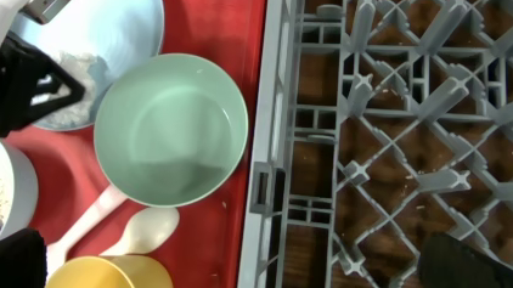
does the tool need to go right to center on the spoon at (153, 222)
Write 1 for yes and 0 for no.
0
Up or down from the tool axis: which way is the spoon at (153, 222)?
Down.
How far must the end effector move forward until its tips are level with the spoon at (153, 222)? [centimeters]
Around 18.8 cm.
